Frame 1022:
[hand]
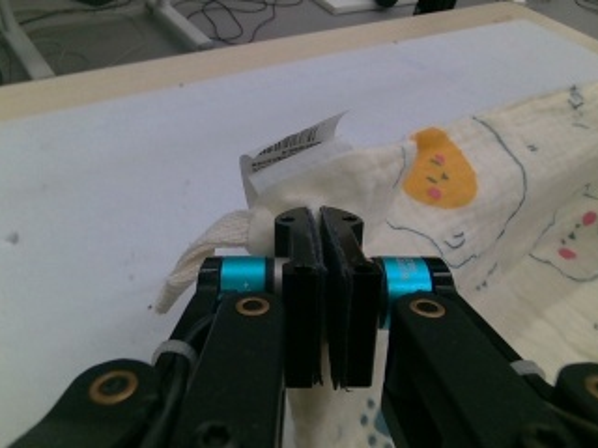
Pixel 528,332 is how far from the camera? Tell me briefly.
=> 18.5 cm from the camera.
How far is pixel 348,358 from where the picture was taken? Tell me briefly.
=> Around 7.9 cm.
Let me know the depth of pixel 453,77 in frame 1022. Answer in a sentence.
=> The depth is 33.8 cm.
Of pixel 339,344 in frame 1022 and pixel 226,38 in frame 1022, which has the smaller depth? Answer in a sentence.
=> It's pixel 339,344 in frame 1022.
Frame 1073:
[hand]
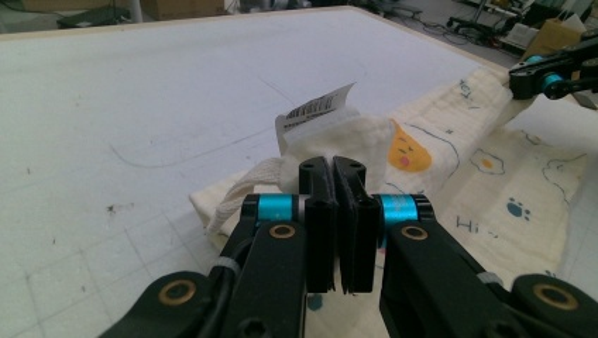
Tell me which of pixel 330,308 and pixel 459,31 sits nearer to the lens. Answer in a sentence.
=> Pixel 330,308 sits closer.
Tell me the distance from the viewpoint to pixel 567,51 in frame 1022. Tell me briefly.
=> Close to 41.0 cm.
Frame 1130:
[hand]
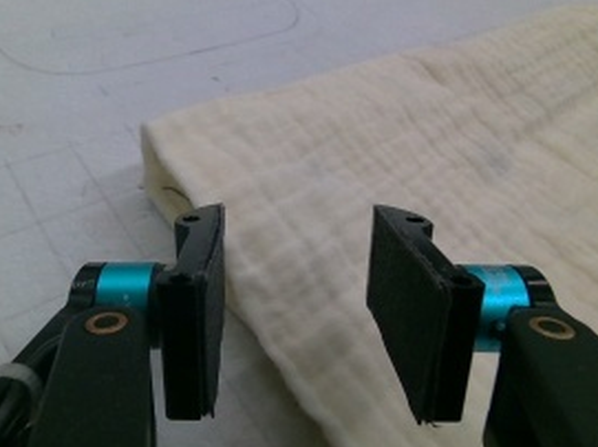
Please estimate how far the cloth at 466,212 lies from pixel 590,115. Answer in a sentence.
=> My estimate is 12.4 cm.
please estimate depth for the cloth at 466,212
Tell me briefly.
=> Looks like 17.6 cm.
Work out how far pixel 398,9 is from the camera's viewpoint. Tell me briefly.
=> Maybe 27.7 cm.
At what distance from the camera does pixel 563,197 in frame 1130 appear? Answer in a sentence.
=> The depth is 20.2 cm.
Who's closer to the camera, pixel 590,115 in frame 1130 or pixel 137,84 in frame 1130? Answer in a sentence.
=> Pixel 137,84 in frame 1130 is nearer.
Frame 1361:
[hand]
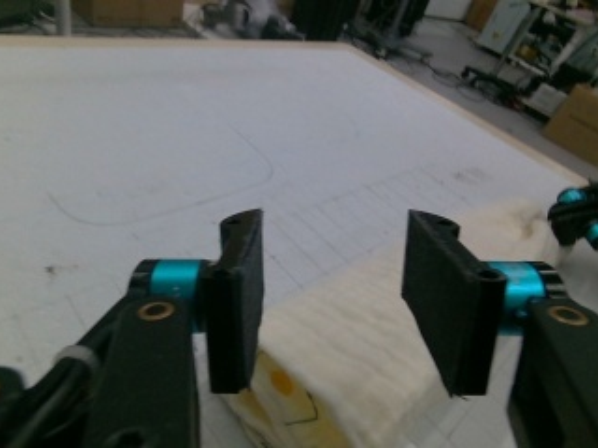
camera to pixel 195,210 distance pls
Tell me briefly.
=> Close to 23.8 cm.
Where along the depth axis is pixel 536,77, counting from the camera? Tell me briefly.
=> Estimated at 326.2 cm.
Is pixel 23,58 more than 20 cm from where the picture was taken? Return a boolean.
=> true
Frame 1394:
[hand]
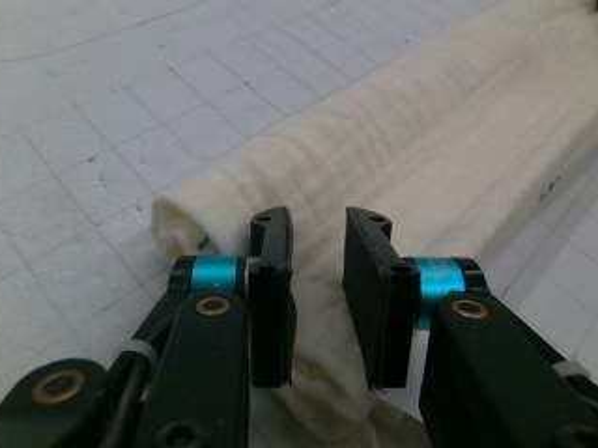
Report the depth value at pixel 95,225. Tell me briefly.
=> Depth: 11.7 cm.
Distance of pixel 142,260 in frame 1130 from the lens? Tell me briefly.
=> About 12.8 cm.
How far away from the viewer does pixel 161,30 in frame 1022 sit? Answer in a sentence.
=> Its depth is about 166.8 cm.
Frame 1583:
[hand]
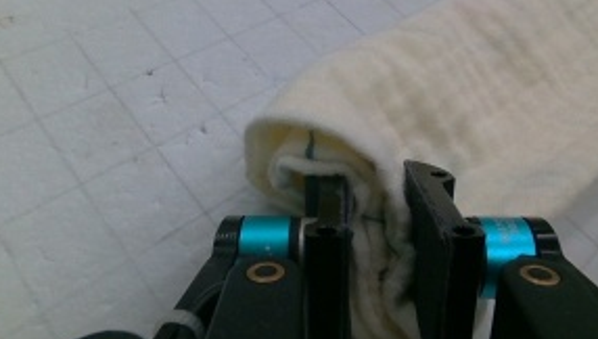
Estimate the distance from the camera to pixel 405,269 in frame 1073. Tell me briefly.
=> Estimated at 6.3 cm.
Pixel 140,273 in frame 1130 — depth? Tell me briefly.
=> Maybe 7.7 cm.
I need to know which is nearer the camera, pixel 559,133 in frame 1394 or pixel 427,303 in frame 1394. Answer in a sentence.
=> It's pixel 427,303 in frame 1394.
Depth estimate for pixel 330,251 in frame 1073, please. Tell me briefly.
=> Somewhere near 7.9 cm.
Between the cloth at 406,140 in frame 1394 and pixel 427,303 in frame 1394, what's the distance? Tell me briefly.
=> Looks like 8.5 cm.
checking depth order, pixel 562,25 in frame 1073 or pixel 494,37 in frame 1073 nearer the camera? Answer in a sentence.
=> That's pixel 562,25 in frame 1073.
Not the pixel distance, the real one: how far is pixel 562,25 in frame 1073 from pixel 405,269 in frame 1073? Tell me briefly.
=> Roughly 319.4 cm in a straight line.
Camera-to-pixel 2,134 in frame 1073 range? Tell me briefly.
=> Close to 19.0 cm.
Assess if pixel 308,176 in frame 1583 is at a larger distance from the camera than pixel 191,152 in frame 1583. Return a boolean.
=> false
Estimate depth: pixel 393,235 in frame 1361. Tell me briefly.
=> About 27.6 cm from the camera.
